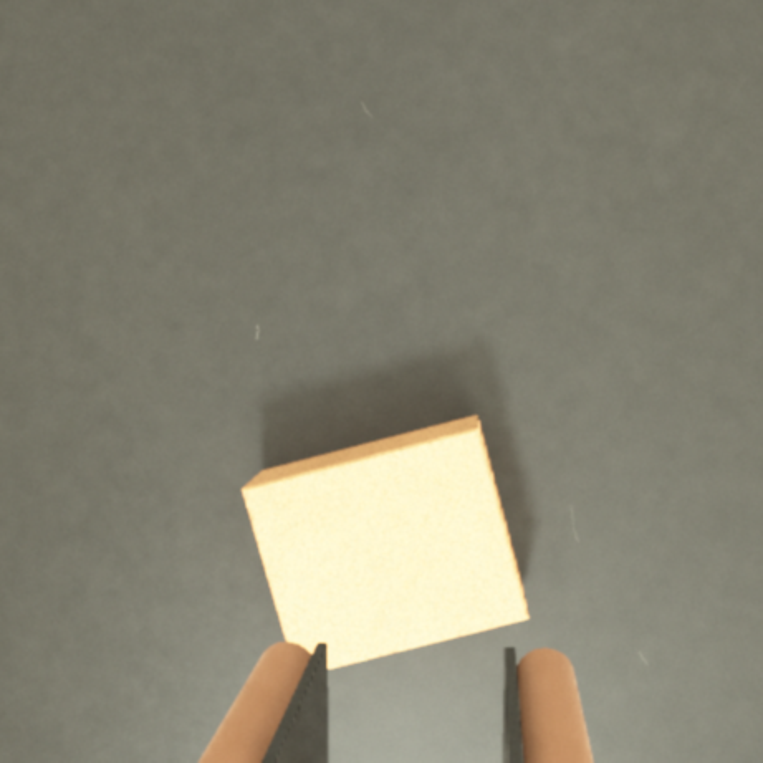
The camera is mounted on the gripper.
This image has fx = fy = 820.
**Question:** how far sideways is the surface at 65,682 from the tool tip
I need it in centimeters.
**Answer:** left: 13.5 centimeters

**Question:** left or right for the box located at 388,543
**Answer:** left

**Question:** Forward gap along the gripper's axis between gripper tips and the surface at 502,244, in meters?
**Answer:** 0.154 meters

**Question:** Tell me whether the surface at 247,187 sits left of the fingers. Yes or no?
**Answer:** yes

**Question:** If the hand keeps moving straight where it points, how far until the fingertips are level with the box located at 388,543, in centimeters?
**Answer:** 12.5 centimeters

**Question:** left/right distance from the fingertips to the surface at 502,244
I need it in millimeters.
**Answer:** right: 15 millimeters

